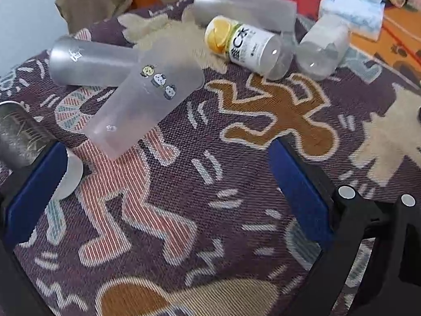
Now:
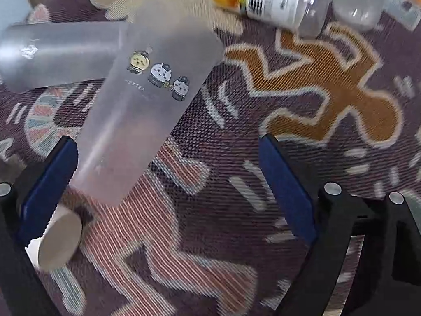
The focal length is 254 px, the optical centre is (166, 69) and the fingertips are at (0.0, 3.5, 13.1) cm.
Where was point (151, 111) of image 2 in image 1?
[149, 101]
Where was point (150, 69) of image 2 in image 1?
[153, 76]
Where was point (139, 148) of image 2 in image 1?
[135, 126]
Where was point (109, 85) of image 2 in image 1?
[125, 83]
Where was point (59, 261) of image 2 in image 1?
[58, 197]
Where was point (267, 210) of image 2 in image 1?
[213, 184]
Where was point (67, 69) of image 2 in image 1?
[97, 75]
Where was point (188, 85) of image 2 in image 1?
[175, 91]
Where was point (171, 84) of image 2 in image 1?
[164, 87]
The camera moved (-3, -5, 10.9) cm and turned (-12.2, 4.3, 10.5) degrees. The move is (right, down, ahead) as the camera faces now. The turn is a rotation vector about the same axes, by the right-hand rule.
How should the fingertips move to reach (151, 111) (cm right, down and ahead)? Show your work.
Same point in image 1: (149, 101)
Lens distortion: small
Without the rotation = (149, 101) rotated by (12.2, -4.3, -10.5) degrees = (131, 51)
Parallax in y = 51 − 111 = -60 px
Pixels from centre = 51 − 69 = -18 px
Depth = (focal length × move down − pixels from centre × move ahead) ÷ parallax = (254 × (-5) − (-18) × 10.9) ÷ (-60) = (-1270 − (-196.2)) ÷ (-60) = -1073.8 ÷ (-60) = 17.9 cm
Right of the camera = (x − centre x) × depth ÷ focal length = (151 − 166) × 17.9 ÷ 254 = -1.1 cm
Down from the camera = (y − centre y) × depth ÷ focal length = (111 − 69) × 17.9 ÷ 254 = 3.0 cm
From the fingertips = (right, down, depth) − fingertips = (-1.1, 3.0, 17.9) − (0.0, 3.5, 13.1) = (-1.1, -0.5, 4.8) cm
Between the fingers? no
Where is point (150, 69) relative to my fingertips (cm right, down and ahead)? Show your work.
Same point in image 1: (153, 76)
Lens distortion: small
Without the rotation = (153, 76) rotated by (12.2, -4.3, -10.5) degrees = (130, 26)
Parallax in y = 26 − 69 = -43 px
Pixels from centre = 26 − 69 = -43 px
Depth = (focal length × move down − pixels from centre × move ahead) ÷ parallax = (254 × (-5) − (-43) × 10.9) ÷ (-43) = (-1270 − (-468.7)) ÷ (-43) = -801.3 ÷ (-43) = 18.6 cm
Right of the camera = (x − centre x) × depth ÷ focal length = (150 − 166) × 18.6 ÷ 254 = -1.2 cm
Down from the camera = (y − centre y) × depth ÷ focal length = (69 − 69) × 18.6 ÷ 254 = 0.0 cm
From the fingertips = (right, down, depth) − fingertips = (-1.2, 0.0, 18.6) − (0.0, 3.5, 13.1) = (-1.2, -3.5, 5.5) cm
Between the fingers? no
